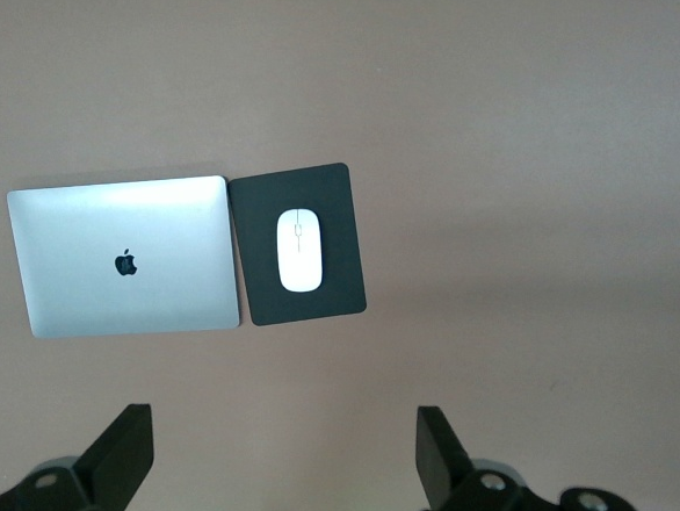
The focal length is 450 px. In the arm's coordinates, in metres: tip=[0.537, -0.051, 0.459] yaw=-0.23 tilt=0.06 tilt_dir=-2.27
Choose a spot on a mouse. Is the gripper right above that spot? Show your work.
Mouse: at (298, 250)
Where the gripper would land: (313, 259)
Gap right in the picture ~ -0.018 m
Gap up in the picture ~ 0.013 m
Picture right, in the arm's axes = (cos(yaw), sin(yaw)) = (cos(-0.23), sin(-0.23)) = (0.974, -0.228)
Picture up, in the arm's axes = (-sin(yaw), cos(yaw)) = (0.228, 0.974)
Move = gap right * picture right + gap up * picture up = -0.018 * (0.974, -0.228) + 0.013 * (0.228, 0.974) = (-0.015, 0.017) m
New position = tip + move = (0.537, -0.051) + (-0.015, 0.017) = (0.522, -0.034) m
Distance to move = sqrt((-0.015)**2 + 0.017**2) = 0.023 m
Lined up (within 0.02 m)? 0.023 >= 0.02, so no
